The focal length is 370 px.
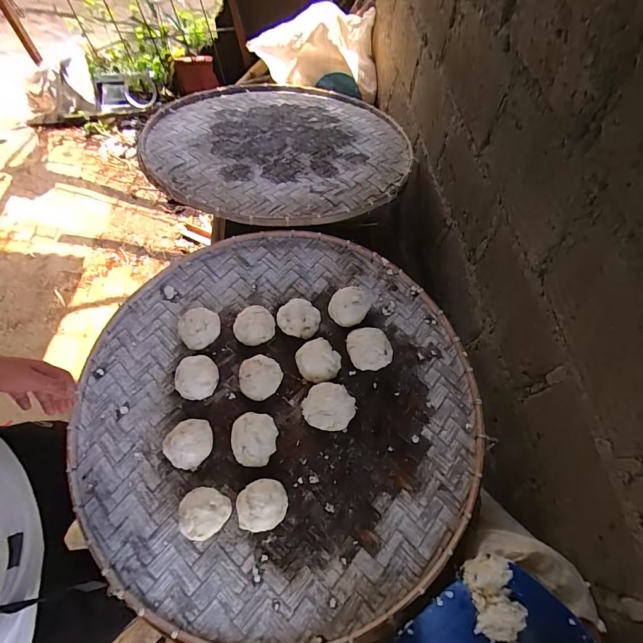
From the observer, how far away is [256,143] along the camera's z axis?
3.193 ft

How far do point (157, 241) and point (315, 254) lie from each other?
111.1 cm

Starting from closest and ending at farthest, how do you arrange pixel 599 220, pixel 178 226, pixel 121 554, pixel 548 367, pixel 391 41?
pixel 599 220
pixel 121 554
pixel 548 367
pixel 391 41
pixel 178 226

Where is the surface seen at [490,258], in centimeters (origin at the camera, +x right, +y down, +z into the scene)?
(36.4, -13.6, 78.8)

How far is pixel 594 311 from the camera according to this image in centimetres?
52.9

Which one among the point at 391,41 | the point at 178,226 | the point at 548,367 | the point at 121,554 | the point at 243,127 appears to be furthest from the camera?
the point at 178,226

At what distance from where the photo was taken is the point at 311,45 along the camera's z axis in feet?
3.97

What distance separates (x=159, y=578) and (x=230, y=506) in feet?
0.47

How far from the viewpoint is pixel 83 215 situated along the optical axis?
1677 millimetres

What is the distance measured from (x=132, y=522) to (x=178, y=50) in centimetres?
208.8

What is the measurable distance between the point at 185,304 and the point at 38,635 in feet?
1.71

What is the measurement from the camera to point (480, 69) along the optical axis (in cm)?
75.2

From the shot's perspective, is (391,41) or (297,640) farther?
(391,41)

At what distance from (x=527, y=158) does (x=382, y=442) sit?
1.849 feet

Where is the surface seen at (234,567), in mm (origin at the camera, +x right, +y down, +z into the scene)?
(-132, 375, 558)

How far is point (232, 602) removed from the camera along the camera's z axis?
54.3 centimetres

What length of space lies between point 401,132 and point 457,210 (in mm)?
350

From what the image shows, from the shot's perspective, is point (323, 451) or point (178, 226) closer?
point (323, 451)

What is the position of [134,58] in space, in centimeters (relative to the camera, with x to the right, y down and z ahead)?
(-95.4, -134.3, 187.2)

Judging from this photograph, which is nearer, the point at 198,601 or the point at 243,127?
the point at 198,601

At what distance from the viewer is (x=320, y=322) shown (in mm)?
740

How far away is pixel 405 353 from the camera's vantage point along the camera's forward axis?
73.6 cm

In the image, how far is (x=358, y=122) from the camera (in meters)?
1.09
